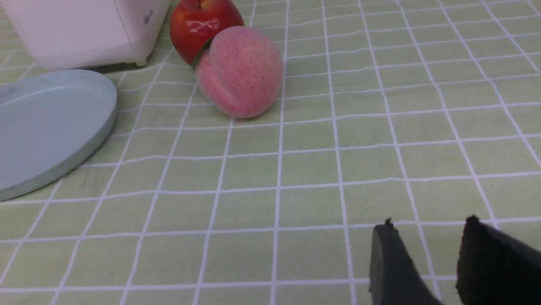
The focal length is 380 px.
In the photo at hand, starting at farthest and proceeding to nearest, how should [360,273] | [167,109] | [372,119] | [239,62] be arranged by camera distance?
[167,109]
[372,119]
[239,62]
[360,273]

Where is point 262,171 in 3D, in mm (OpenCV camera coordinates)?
(-13, 10, 319)

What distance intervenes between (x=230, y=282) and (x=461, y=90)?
273 millimetres

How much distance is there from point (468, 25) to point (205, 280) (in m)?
0.40

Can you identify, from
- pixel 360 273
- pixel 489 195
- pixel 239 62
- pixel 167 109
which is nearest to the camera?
pixel 360 273

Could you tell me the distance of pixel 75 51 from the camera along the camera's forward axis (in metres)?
0.43

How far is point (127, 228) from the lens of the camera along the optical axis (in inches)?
11.54

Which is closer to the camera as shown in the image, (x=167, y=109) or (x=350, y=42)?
(x=167, y=109)

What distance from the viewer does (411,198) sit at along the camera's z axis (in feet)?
0.92

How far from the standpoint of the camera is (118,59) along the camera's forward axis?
1.452 feet

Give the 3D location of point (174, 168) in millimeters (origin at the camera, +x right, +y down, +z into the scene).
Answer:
(-91, 8, 334)

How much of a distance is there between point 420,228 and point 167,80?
12.37 inches

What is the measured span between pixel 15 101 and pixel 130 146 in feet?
0.61

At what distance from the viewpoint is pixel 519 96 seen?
34.5 cm

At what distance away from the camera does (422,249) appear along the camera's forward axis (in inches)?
9.86

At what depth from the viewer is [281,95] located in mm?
393

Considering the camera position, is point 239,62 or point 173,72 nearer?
point 239,62

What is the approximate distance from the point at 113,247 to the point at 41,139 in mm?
176

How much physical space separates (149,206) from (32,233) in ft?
0.30

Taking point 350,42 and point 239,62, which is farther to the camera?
point 350,42

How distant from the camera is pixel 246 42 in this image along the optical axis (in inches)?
13.00

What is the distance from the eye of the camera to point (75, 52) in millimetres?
428

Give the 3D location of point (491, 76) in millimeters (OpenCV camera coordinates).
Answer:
(205, -79, 370)
